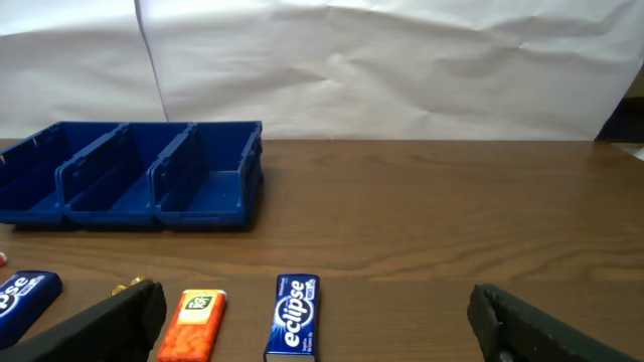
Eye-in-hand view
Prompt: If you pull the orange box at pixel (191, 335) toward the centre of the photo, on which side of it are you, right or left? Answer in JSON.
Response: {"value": "right"}

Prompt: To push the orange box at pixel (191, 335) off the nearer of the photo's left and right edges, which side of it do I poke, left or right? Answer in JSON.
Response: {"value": "right"}

